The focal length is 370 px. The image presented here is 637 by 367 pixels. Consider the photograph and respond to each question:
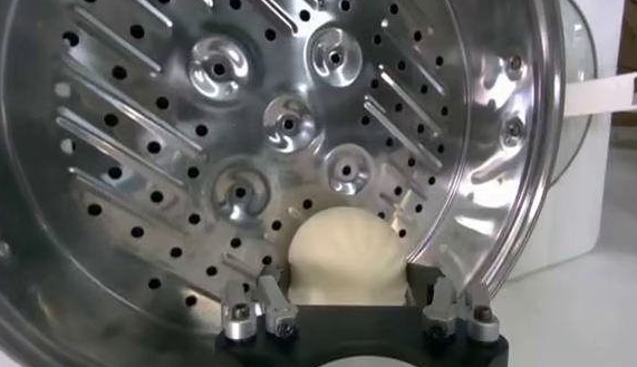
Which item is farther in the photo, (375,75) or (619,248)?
(619,248)

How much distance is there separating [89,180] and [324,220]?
13.5 cm

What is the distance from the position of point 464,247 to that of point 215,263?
169mm

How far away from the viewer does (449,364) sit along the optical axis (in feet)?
0.430

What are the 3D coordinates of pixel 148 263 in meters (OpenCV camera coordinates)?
(-0.100, 0.048, 0.219)

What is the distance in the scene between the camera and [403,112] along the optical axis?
25.8 centimetres

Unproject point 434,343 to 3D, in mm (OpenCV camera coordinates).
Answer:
(46, 63, 142)

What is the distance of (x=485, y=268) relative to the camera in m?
0.227

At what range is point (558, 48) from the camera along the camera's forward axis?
0.662ft

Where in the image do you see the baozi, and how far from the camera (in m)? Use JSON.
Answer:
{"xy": [347, 259], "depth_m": 0.231}

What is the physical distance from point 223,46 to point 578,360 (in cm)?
45.0

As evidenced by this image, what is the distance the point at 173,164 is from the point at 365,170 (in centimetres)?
12.5

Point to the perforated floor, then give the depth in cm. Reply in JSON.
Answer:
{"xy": [250, 112], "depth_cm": 22.0}

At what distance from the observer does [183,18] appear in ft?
0.647

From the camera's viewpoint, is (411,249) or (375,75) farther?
(411,249)

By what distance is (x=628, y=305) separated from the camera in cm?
43.5

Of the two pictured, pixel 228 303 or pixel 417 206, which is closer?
pixel 228 303

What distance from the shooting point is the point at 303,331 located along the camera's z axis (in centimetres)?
14.9

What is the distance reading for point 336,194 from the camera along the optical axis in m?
0.253
